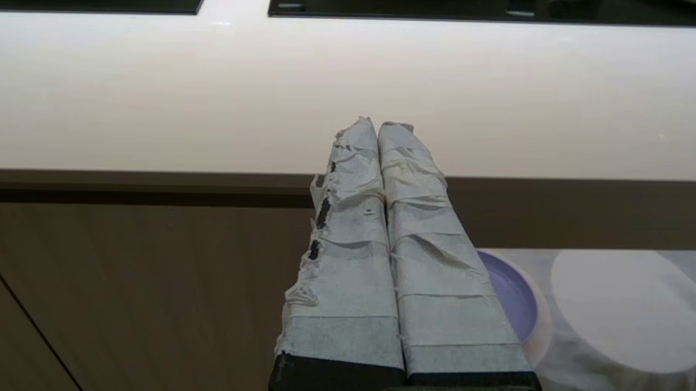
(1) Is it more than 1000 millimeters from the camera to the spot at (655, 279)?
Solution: No.
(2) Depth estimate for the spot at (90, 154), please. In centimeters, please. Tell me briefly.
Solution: In this image, the depth of the spot at (90, 154) is roughly 39.6 centimeters.
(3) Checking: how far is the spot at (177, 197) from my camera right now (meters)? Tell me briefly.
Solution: Along the camera's viewing axis, the spot at (177, 197) is 0.405 meters out.
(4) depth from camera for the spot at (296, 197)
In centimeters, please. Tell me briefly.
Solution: The spot at (296, 197) lies at roughly 41.1 centimeters from the camera.
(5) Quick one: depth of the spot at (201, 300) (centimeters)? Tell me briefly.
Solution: Along the camera's viewing axis, the spot at (201, 300) is 49.2 centimeters out.
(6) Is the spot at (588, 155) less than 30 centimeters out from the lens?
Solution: No.
